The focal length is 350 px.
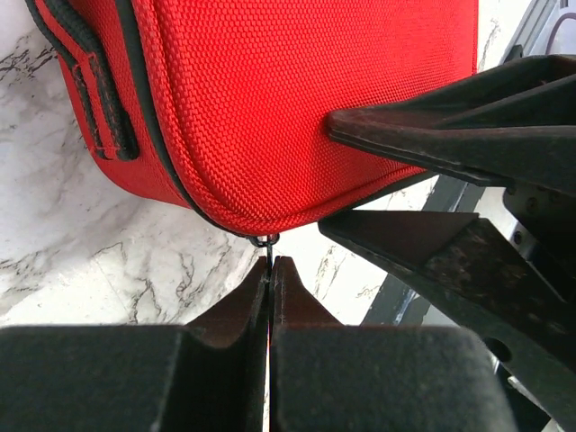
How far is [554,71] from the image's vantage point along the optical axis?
0.393 feet

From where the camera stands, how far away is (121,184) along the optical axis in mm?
166

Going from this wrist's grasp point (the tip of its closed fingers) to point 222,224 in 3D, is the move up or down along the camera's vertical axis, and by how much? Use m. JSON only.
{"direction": "up", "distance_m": 0.017}

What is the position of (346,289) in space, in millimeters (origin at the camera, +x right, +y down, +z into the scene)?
(53, 65, 335)

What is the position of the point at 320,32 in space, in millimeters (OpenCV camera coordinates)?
(10, -64, 119)

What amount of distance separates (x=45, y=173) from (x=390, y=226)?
0.505 feet

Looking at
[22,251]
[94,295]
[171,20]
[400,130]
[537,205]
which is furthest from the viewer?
[94,295]

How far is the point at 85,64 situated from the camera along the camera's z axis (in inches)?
4.69

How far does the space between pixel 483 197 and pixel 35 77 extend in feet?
1.800

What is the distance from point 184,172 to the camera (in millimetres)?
93

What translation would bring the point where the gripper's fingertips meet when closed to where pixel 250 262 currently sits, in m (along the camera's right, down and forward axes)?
(-0.022, 0.011, 0.100)

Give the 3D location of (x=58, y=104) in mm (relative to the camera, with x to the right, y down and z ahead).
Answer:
(-105, -52, 157)

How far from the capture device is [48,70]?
0.153m

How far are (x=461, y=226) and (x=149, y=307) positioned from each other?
0.170 meters

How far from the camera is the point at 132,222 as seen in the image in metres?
0.189

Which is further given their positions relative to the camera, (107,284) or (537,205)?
(107,284)

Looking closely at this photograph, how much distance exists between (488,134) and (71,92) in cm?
16.3

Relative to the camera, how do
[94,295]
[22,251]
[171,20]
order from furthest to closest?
[94,295]
[22,251]
[171,20]

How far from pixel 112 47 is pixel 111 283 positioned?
4.97 inches

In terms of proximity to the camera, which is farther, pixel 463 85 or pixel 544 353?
pixel 463 85

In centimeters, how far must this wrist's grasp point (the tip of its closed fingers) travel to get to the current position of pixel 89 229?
9.8

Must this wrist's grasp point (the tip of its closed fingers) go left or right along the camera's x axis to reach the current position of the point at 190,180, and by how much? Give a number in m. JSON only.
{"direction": "left", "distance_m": 0.020}

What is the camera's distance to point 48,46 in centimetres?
15.1

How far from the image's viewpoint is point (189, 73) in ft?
0.295

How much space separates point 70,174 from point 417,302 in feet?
1.308

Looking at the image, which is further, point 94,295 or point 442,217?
point 94,295

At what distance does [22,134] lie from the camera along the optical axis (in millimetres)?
150
